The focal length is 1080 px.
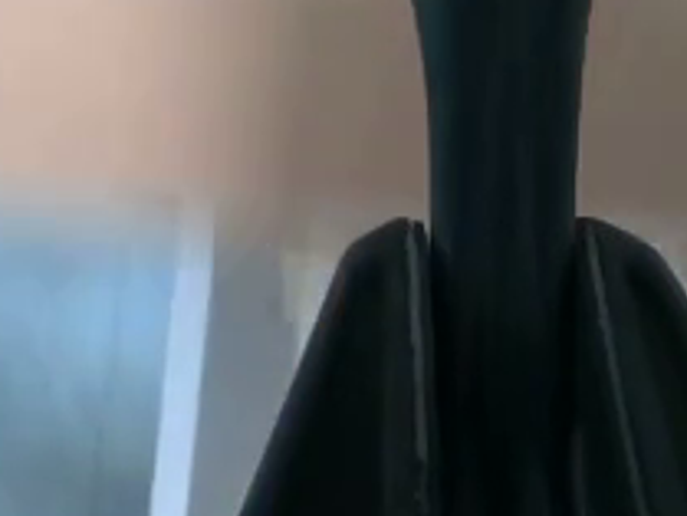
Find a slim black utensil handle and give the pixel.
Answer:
[501,119]

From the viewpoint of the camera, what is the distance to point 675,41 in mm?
194

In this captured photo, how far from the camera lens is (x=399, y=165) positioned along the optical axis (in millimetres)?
205

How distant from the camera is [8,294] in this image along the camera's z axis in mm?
1112

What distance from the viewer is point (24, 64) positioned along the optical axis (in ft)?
0.743

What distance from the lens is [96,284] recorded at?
42.80 inches

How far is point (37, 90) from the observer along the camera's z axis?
0.740 feet

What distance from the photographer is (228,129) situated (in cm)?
21.5
